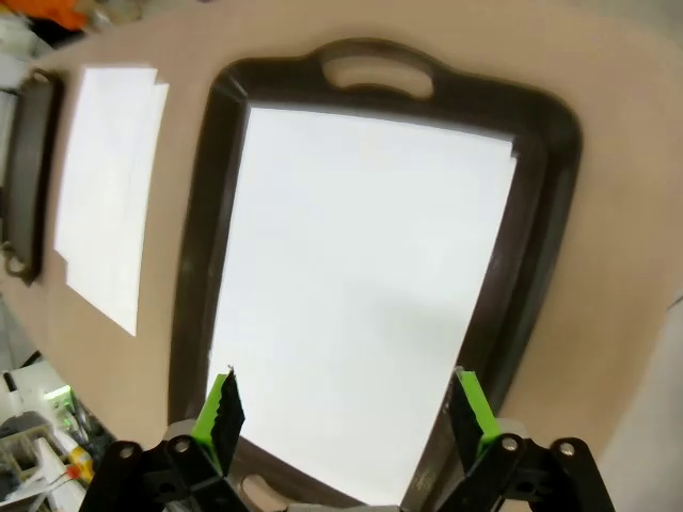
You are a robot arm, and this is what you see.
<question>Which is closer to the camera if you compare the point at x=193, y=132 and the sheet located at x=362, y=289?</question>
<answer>sheet located at x=362, y=289</answer>
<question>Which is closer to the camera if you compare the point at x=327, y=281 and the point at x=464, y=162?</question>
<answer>point at x=464, y=162</answer>
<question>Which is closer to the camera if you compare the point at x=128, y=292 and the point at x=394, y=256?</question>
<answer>point at x=394, y=256</answer>
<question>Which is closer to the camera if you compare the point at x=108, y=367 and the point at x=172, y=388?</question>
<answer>point at x=172, y=388</answer>
